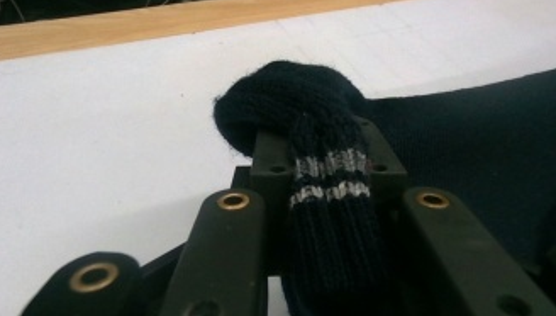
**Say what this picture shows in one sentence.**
A black gripper is positioned around a dark navy ribbed knit with two pale stripes, above a white surface with a wooden edge.

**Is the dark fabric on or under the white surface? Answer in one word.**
On

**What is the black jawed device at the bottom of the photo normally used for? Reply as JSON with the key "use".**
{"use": "gripping and holding objects"}

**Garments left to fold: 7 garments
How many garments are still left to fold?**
7 garments

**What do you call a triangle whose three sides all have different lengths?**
A scalene triangle

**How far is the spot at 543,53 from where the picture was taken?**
approximately 339 mm

